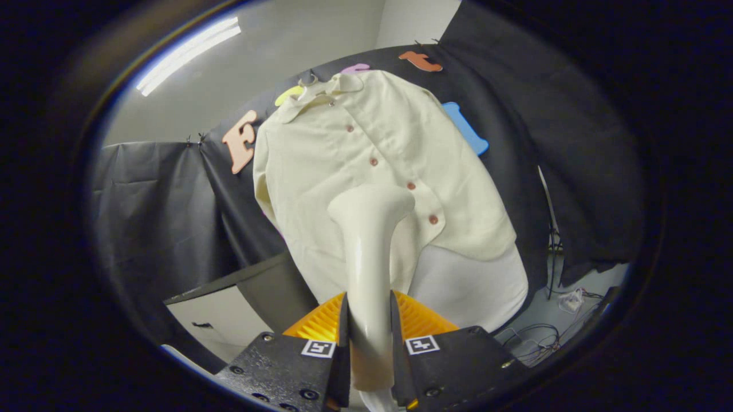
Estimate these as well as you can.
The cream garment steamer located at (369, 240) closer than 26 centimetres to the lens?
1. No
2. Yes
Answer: 2
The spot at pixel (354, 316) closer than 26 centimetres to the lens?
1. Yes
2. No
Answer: 1
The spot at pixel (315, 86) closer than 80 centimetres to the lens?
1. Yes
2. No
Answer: 1
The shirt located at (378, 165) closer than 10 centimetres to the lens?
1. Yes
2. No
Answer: 2
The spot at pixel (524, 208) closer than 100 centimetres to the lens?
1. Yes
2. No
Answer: 1
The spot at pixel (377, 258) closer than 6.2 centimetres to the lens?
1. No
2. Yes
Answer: 1
